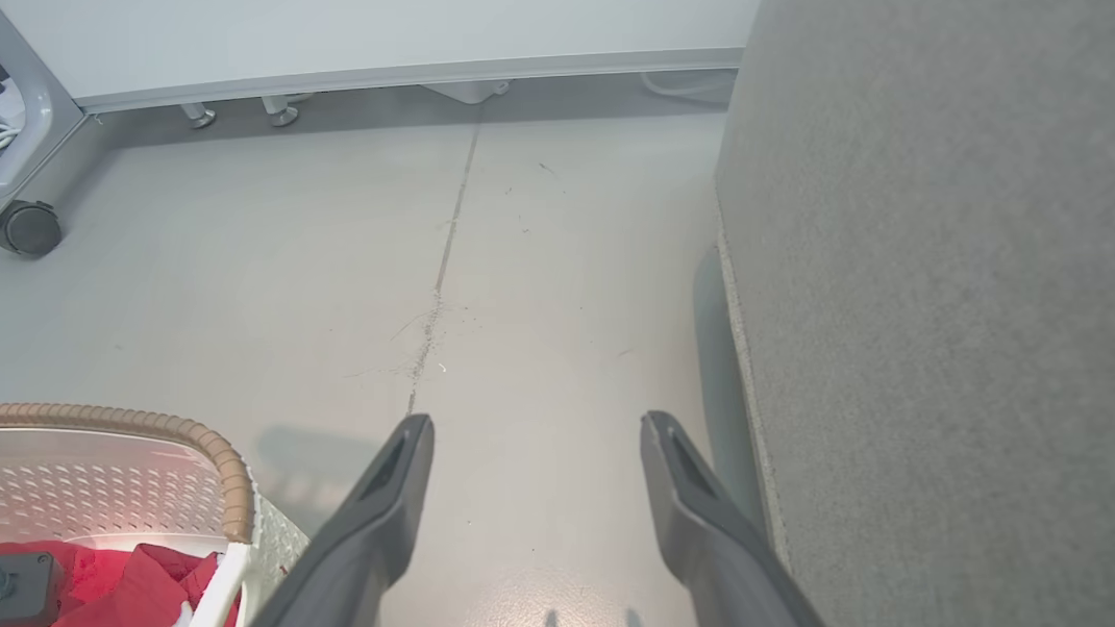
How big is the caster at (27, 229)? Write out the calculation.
Real size ≈ 6.2 cm
Edge pixels: (8, 250), (50, 205)
Size in the image = √((50 - 8)² + (250 - 205)²) = 62 px
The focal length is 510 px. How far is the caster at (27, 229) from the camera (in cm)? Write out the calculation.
Distance from the camera = focal length × real size / size in the image = 510 × 6.2 / 62 = 51.0 cm
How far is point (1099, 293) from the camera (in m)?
0.086
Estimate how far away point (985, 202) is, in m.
0.112
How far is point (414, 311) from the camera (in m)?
0.452
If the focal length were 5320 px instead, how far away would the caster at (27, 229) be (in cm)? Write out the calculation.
Distance from the camera = focal length × real size / size in the image = 5320 × 6.2 / 62 = 532.0 cm
